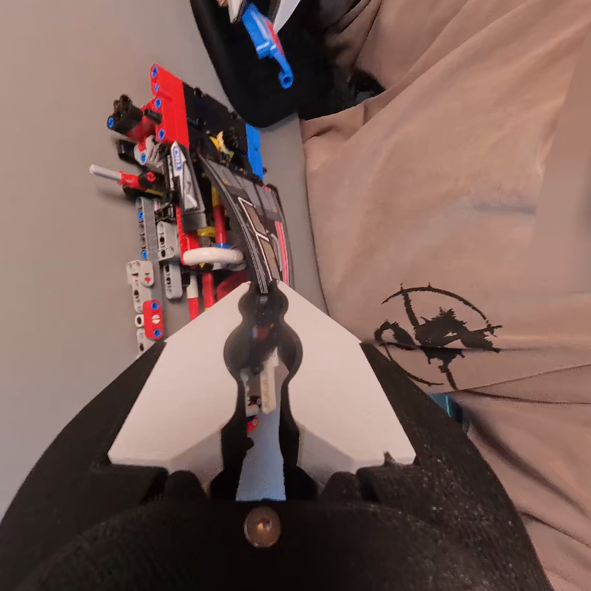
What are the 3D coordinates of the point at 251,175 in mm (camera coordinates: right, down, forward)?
(-30, -75, 202)

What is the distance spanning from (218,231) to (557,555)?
0.412m

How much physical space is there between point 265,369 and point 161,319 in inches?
2.79

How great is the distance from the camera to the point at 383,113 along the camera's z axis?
36.8 cm

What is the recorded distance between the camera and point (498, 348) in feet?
1.106

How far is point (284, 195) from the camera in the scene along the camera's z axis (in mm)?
355

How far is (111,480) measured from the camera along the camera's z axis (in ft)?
0.179

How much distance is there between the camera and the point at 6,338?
0.423 feet

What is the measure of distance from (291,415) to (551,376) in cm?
34.7

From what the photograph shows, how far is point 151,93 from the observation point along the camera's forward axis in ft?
0.700

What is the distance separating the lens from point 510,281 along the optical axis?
0.328 metres

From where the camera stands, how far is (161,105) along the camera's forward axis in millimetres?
162

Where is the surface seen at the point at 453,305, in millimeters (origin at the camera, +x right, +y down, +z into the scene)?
(165, 13, 355)

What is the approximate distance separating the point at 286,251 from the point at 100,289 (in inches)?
4.46

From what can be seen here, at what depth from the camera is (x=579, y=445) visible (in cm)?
30.7

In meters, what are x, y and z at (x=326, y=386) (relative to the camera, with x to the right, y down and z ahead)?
(0.007, 0.024, 0.081)

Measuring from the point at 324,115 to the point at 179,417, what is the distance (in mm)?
474

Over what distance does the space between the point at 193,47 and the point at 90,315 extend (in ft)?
0.751
